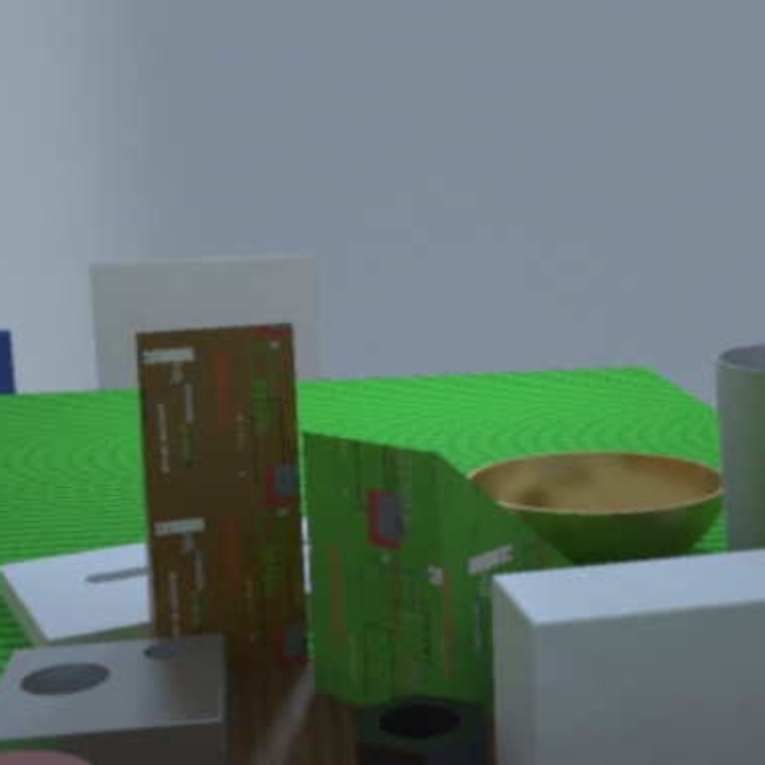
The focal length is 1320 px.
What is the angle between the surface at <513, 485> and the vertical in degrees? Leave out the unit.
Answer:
24
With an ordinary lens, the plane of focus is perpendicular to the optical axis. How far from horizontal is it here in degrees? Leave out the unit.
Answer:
81
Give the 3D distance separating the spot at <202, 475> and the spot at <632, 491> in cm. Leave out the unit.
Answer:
27
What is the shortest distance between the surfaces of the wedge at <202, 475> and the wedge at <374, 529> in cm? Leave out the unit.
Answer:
2
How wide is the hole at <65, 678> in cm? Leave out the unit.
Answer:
3
